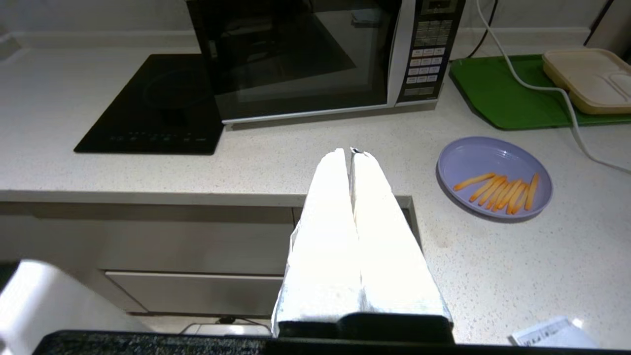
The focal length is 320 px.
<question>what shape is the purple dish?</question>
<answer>Round</answer>
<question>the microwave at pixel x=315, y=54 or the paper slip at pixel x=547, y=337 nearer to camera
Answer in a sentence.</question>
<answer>The paper slip is nearer the lens.</answer>
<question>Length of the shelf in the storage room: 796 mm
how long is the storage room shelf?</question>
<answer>The storage room shelf is 796 mm long.</answer>
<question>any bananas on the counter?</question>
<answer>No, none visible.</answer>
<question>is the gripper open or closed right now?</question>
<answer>The gripper looks closed, with its two fingers together.</answer>
